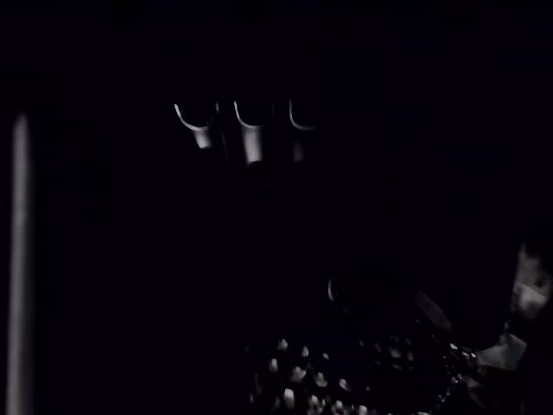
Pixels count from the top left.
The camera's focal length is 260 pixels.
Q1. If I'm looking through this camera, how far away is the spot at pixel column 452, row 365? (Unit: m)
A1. About 0.064 metres

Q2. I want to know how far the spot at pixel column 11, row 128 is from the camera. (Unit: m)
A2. About 0.082 metres

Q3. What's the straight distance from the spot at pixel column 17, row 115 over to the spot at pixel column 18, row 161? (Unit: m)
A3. About 0.028 metres

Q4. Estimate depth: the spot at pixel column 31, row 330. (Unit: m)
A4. About 0.069 metres

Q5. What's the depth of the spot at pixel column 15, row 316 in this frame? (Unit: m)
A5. About 0.067 metres

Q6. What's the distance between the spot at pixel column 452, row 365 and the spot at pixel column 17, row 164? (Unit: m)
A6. About 0.124 metres

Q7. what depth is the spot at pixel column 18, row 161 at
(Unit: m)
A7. About 0.071 metres

